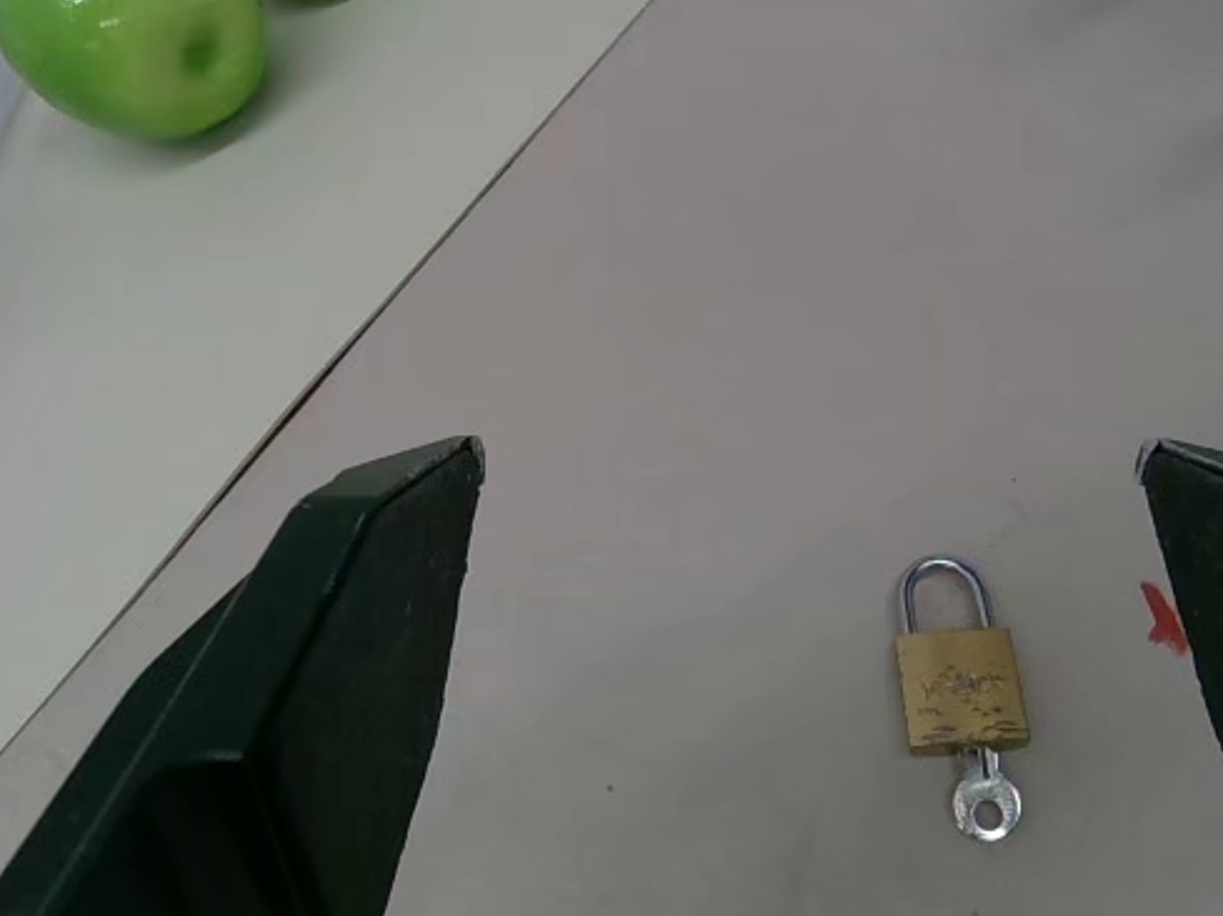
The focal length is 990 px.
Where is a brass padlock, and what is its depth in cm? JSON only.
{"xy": [956, 671], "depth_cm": 18.6}
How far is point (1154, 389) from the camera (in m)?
0.22
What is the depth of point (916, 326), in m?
0.24
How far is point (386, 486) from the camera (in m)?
0.08
